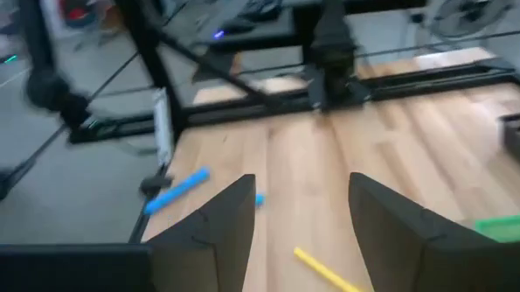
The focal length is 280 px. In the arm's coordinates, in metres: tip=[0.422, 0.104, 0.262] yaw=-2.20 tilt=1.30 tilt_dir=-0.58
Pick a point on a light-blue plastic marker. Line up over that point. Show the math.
Light-blue plastic marker: pixel (201, 175)
Going straight down, the gripper lands: below the image
Offset right in the image ≈ -0.191 m
Offset up in the image ≈ 0.293 m
Image right, in the arm's axes = (cos(yaw), sin(yaw)) = (cos(-2.20), sin(-2.20)) = (-0.589, -0.808)
Image up, in the arm's axes = (-sin(yaw), cos(yaw)) = (0.808, -0.589)
Move = offset right * image right + offset up * image up = -0.191 * (-0.589, -0.808) + 0.293 * (0.808, -0.589) = (0.349, -0.018) m
New position = tip + move = (0.422, 0.104) + (0.349, -0.018) = (0.771, 0.086) m
Distance to move = sqrt(0.349^2 + (-0.018)^2) = 0.349 m
Lined up before the move (within 0.02 m)? 0.349 >= 0.02, so no
